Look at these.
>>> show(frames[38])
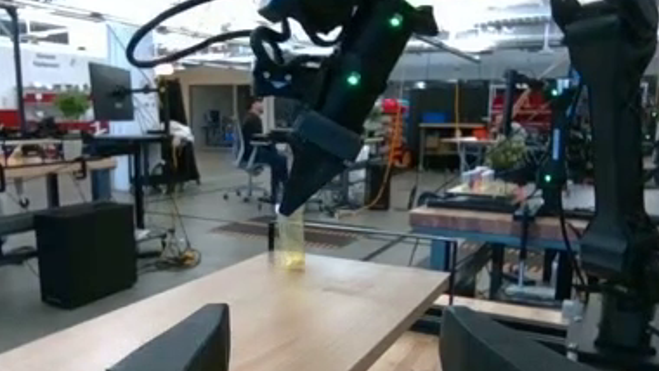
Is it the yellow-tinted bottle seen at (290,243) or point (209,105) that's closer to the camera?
The yellow-tinted bottle seen at (290,243)
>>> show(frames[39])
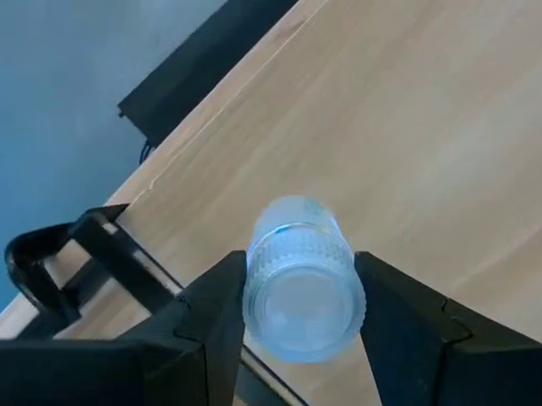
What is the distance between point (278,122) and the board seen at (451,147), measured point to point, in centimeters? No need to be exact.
7 centimeters
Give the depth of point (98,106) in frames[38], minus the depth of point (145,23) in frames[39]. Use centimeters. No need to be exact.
290 centimeters
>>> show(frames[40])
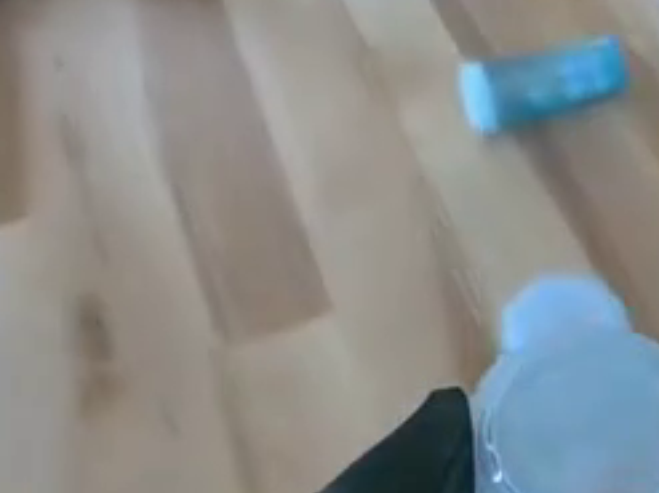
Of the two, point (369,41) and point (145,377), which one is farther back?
Point (369,41)
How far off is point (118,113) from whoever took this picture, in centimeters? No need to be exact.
41 centimeters
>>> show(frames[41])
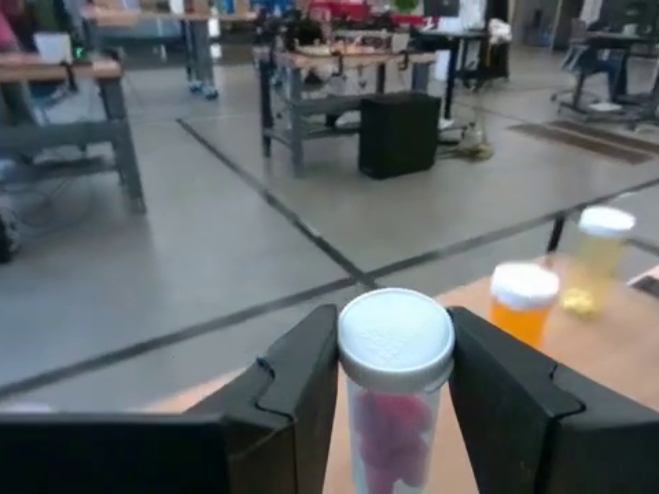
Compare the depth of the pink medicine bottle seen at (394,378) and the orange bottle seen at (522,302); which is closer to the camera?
The pink medicine bottle
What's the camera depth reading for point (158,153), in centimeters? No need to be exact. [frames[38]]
474 centimeters
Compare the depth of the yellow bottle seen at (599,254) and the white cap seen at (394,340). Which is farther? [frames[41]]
The yellow bottle
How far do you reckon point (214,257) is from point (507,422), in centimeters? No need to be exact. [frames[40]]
24 centimeters
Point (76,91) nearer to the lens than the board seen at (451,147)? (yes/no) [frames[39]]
No
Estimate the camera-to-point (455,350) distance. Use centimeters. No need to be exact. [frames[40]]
28 centimeters
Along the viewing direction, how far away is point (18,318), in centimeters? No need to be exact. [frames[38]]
281 centimeters
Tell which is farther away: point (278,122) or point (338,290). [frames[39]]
Point (278,122)
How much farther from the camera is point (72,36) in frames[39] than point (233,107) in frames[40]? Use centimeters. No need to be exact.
72 centimeters
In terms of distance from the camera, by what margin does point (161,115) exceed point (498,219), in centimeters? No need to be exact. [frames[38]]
286 centimeters
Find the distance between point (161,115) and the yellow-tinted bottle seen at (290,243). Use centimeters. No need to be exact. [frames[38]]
425 centimeters
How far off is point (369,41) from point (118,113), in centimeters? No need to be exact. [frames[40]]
11 centimeters
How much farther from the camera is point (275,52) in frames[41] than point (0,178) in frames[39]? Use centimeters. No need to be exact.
203 centimeters
